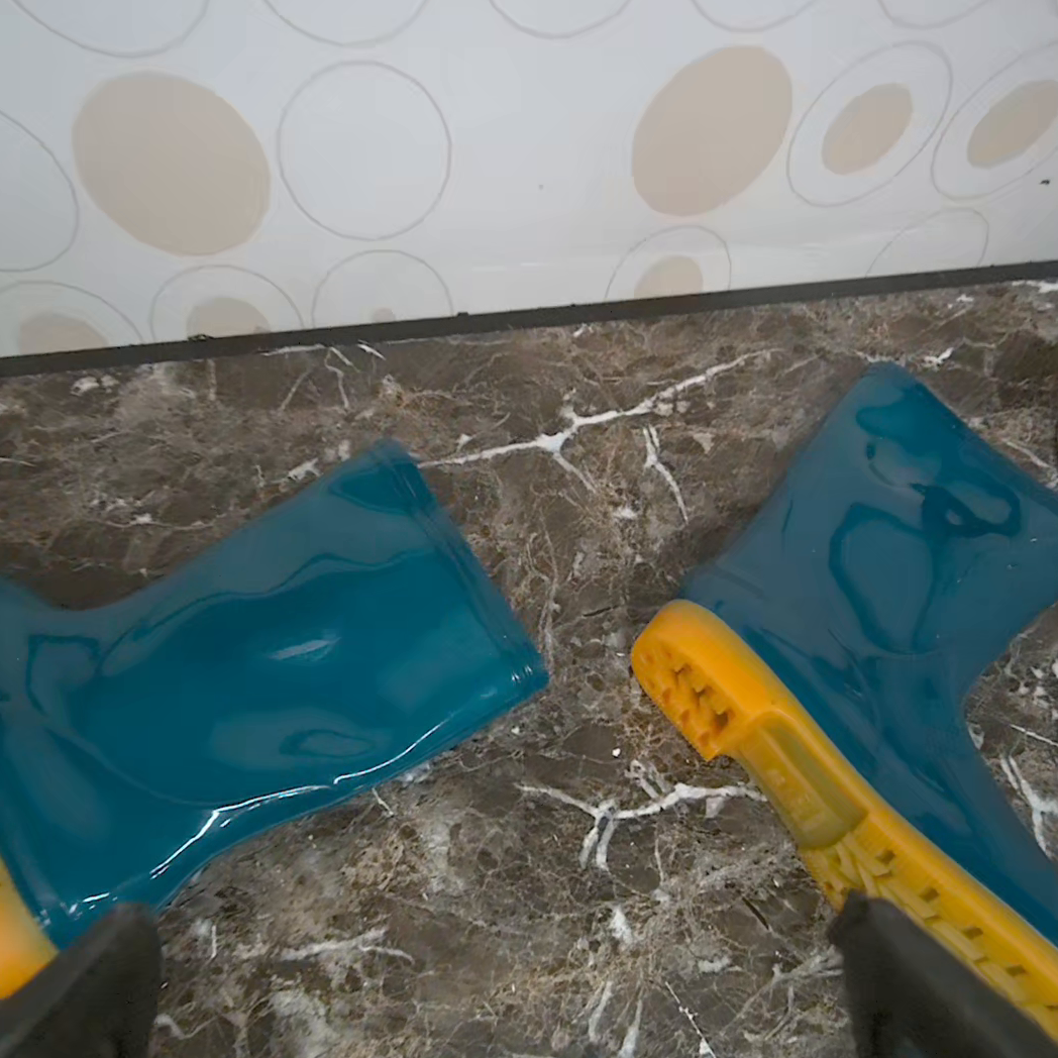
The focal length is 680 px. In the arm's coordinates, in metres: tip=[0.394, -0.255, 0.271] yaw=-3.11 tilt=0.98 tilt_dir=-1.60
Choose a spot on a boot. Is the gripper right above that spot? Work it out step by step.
Boot: pixel (111, 739)
Where the gripper would land: (449, 956)
Offset right in the image ≈ -0.154 m
Offset up in the image ≈ 0.080 m
Image right, in the arm's axes = (cos(yaw), sin(yaw)) = (cos(-3.11), sin(-3.11)) = (-1.000, -0.032)
Image up, in the arm's axes = (-sin(yaw), cos(yaw)) = (0.032, -1.000)
Move = offset right × image right + offset up × image up = -0.154 × (-1.000, -0.032) + 0.080 × (0.032, -1.000) = (0.157, -0.075) m
Target = tip + move = (0.394, -0.255) + (0.157, -0.075) = (0.551, -0.330) m
Distance to move = √(0.157² + (-0.075)²) = 0.174 m
Lined up (within 0.02 m)? 0.174 ≥ 0.02, so no
